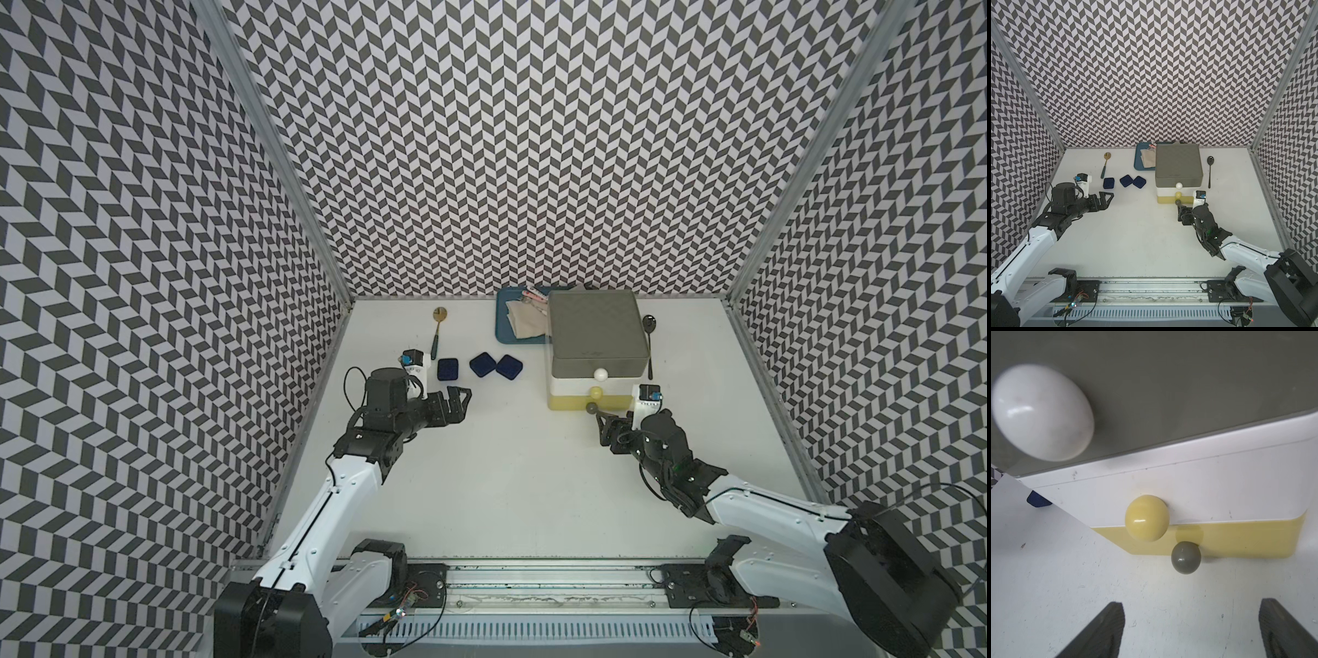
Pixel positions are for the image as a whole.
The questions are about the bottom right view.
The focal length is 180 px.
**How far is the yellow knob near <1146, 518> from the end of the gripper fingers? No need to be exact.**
Measured from the fingertips, the yellow knob near <1146, 518> is 5 cm away.

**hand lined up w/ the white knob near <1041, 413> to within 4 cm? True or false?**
False

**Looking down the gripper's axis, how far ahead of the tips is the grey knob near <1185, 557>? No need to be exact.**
Along the tool axis, the grey knob near <1185, 557> sits beyond the tool tip by 6 cm.

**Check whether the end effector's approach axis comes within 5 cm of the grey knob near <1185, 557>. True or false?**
True

